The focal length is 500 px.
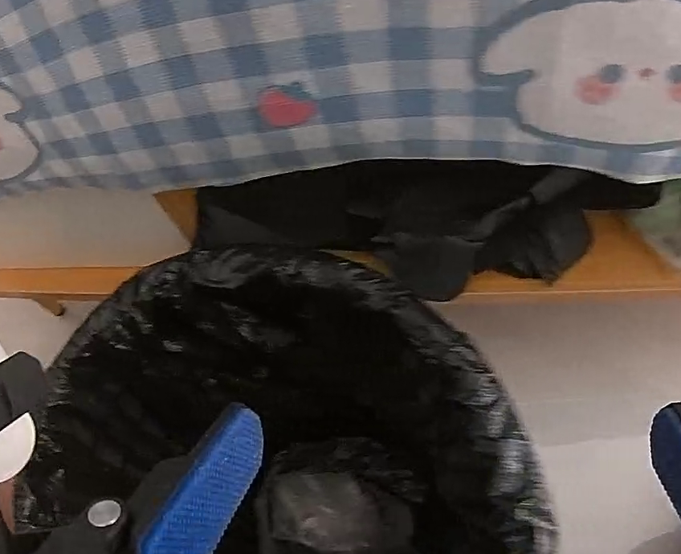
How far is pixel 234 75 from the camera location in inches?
6.98

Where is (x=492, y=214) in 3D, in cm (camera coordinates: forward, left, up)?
(30.1, -9.5, 4.0)

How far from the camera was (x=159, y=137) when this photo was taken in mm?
210

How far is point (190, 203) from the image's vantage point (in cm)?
33.4

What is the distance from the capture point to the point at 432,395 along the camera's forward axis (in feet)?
0.764

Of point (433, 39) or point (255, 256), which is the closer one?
point (433, 39)

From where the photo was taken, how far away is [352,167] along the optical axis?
0.333 m

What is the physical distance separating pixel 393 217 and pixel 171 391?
186mm

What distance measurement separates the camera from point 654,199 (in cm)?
26.5

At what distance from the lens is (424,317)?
21.7 centimetres

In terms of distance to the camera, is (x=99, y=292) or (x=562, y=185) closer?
(x=562, y=185)

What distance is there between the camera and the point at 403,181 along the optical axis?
1.058 ft

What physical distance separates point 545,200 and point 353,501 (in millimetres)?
277

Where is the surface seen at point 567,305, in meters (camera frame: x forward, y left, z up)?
(0.461, -0.226, -0.030)

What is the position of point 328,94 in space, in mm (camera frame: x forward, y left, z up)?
(182, 7, 69)

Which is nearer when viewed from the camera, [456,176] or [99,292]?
[456,176]

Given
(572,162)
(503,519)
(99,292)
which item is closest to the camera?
(503,519)

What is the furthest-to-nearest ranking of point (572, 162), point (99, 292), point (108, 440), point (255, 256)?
point (99, 292), point (108, 440), point (255, 256), point (572, 162)

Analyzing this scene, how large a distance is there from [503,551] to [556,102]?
6.86 inches

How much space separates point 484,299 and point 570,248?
7.0 cm

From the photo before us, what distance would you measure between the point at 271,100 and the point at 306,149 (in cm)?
3.2

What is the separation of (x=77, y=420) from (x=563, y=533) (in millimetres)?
397

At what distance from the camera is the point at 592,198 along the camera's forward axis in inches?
11.52
